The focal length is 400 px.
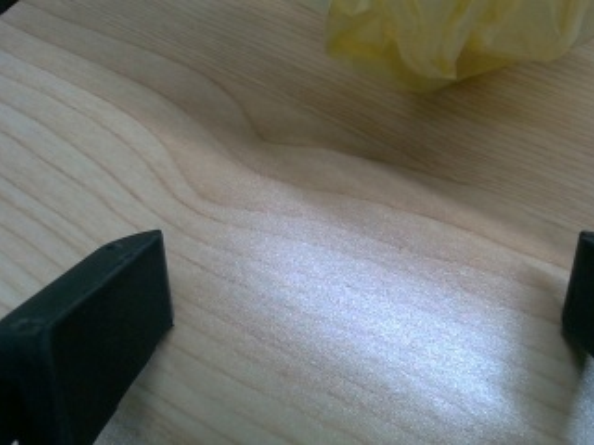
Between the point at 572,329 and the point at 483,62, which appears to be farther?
the point at 483,62

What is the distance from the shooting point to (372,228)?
107mm

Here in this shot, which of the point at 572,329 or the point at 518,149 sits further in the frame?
the point at 518,149

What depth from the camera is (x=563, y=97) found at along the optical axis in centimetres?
12.1

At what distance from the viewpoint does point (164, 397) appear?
9.3 centimetres

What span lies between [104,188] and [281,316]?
6.3cm

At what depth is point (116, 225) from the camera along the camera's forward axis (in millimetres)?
113

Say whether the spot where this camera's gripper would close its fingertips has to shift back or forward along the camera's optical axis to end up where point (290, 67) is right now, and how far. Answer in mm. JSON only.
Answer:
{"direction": "forward", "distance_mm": 23}

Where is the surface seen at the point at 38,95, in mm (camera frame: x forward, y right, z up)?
(136, -83, 41)

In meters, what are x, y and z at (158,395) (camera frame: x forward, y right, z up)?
(0.093, -0.031, -0.039)

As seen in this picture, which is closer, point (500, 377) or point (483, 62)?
point (500, 377)

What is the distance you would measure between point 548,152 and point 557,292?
43 mm

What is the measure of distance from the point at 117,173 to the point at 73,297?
6.5 cm

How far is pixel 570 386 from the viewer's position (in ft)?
0.282

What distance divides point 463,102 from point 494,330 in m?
0.071

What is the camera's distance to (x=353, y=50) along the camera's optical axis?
109 millimetres

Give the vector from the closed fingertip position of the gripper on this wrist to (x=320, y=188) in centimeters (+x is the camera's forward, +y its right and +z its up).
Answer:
(0.2, -1.1, 1.6)

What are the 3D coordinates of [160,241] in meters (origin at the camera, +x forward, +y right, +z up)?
(0.084, -0.027, -0.004)

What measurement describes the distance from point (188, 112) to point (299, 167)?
0.041m

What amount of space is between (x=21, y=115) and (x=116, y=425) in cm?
10.0

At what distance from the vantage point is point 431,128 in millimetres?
119

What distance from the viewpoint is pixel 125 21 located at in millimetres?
150

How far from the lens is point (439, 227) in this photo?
4.14 inches

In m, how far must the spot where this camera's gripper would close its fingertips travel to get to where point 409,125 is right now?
0.041

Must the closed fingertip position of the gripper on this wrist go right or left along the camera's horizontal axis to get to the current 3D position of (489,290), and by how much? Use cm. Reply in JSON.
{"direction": "right", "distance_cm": 3.0}
